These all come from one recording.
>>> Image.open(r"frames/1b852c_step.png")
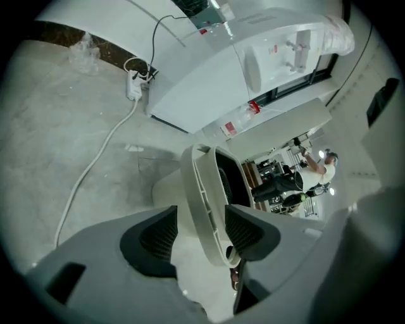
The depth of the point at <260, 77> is 0.253 m.
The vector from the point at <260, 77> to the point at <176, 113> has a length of 0.360 m.
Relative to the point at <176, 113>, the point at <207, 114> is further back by 0.063 m.
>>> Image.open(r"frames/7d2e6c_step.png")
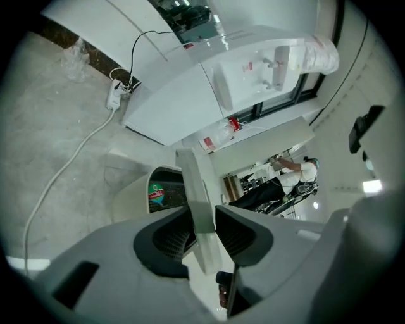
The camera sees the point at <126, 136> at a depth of 0.342 m.
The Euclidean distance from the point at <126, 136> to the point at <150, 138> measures 0.148 m.
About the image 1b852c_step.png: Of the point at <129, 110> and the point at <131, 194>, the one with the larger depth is the point at <129, 110>.
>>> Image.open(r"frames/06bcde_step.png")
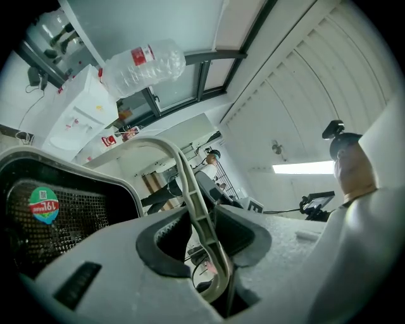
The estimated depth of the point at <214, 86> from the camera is 1.739 m.
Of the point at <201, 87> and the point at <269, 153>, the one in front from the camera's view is the point at <201, 87>.
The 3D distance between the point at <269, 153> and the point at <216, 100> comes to 1.784 m.
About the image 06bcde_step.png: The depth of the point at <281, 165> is 1.512 m.
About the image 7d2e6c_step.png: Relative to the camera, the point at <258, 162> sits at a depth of 1.374 m.
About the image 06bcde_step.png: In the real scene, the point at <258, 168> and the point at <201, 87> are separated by 2.629 m, point to point.
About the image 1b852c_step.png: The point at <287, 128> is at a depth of 1.122 m.
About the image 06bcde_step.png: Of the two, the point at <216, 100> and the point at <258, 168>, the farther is the point at <258, 168>.
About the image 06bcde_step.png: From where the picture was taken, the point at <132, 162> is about 1.456 m away.
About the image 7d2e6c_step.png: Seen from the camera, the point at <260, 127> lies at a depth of 1.394 m.
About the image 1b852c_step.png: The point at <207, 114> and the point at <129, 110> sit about 0.333 m from each other.
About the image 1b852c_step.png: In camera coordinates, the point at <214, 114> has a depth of 0.453 m.
